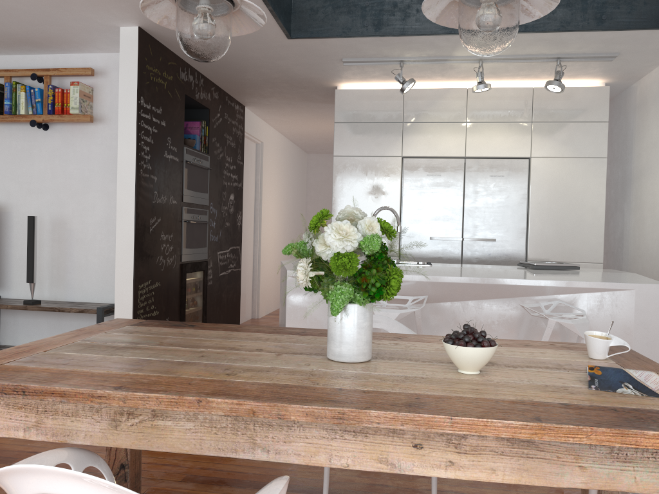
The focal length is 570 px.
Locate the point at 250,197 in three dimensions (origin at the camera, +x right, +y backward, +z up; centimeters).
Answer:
(-97, -705, 61)

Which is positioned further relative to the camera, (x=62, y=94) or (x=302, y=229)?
(x=302, y=229)

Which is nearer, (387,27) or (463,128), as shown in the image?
(387,27)

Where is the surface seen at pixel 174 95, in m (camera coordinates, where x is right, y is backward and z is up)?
(-1.24, -4.56, 1.21)

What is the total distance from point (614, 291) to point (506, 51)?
208 cm

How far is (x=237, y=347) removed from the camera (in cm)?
178

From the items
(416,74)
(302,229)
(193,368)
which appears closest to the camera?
(193,368)

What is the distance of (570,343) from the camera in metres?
2.01

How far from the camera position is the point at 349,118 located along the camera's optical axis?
527 cm

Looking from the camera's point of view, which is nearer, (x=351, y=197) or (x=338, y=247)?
(x=338, y=247)

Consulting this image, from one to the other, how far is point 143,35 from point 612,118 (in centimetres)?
440

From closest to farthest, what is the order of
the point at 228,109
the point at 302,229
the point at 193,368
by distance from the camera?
1. the point at 193,368
2. the point at 228,109
3. the point at 302,229

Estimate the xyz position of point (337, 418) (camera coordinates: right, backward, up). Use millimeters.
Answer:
(17, -1181, -355)

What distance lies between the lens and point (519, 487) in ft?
8.25

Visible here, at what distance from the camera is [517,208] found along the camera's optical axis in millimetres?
5072

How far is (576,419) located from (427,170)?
419cm

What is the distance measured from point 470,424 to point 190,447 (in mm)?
619

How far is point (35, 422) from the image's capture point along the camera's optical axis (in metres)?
1.35

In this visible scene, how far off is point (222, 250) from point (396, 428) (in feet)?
15.8

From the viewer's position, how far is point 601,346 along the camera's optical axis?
67.9 inches

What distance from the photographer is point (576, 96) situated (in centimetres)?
497

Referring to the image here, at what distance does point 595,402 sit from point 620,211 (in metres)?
4.60

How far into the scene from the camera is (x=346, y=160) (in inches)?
208
